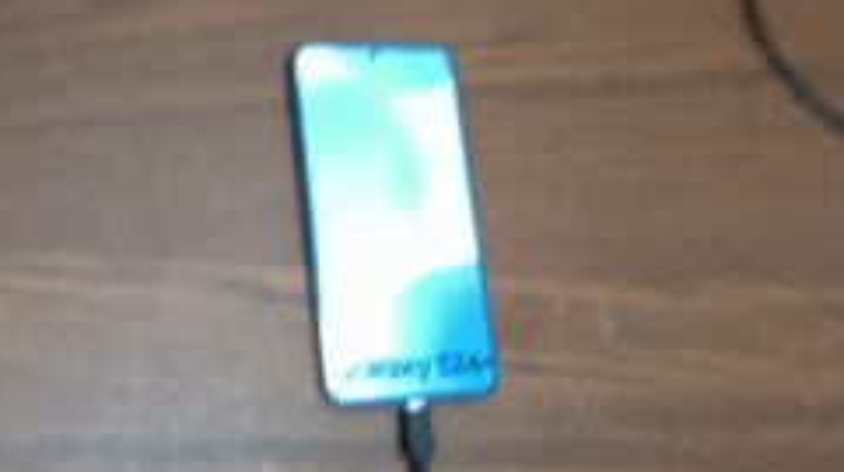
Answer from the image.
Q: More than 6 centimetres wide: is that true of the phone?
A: Yes
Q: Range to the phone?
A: Approximately 47.5 centimetres
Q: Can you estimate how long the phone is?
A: Approximately 15.8 centimetres
